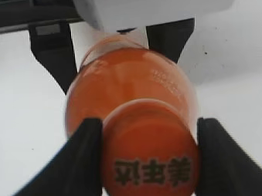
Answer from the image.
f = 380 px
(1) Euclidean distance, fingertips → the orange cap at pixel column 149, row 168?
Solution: approx 1.0 cm
